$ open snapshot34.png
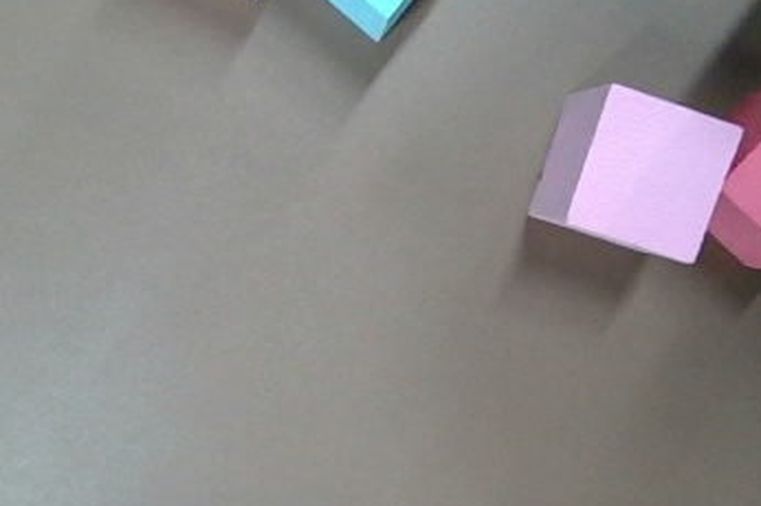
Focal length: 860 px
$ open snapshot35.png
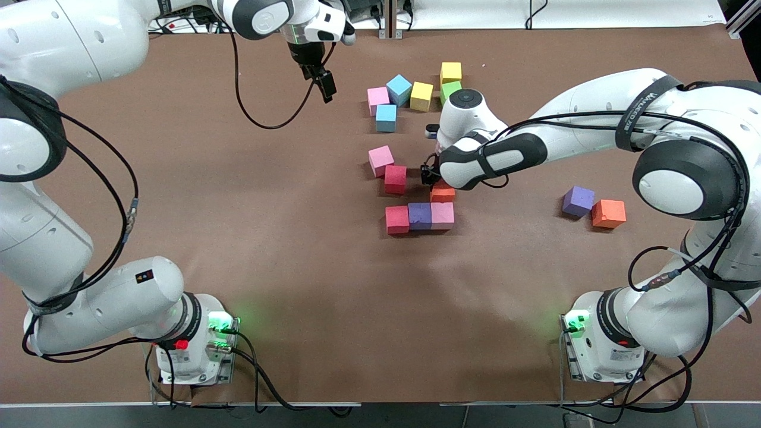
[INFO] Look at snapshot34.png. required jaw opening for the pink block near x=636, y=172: 7.7 cm
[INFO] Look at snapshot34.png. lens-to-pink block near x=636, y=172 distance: 35.0 cm
